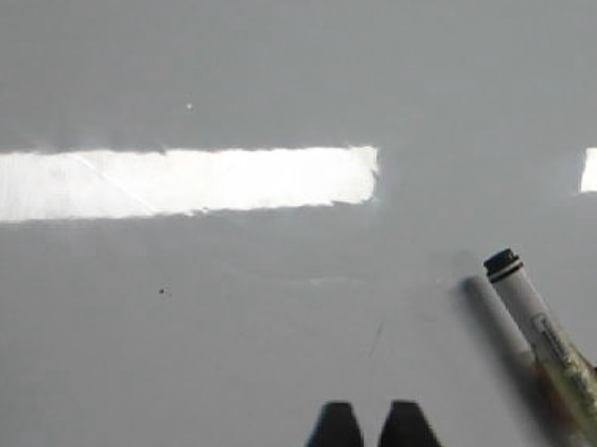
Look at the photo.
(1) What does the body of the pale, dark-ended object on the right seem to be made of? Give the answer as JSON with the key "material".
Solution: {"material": "plastic"}
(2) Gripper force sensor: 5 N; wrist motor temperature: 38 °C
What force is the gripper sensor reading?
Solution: 5 N
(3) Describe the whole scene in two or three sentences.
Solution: A smooth grey surface fills the view, with bright white reflections of light across its upper half and a few small specks and scuffs. A pale marker with a black end lies at an angle toward the lower right, casting a soft shadow. Two dark gripper tips poke in at the bottom edge.
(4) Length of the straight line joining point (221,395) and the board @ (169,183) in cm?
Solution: Approximately 7.4 centimetres.
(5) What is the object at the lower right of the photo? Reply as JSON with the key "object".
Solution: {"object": "marker"}
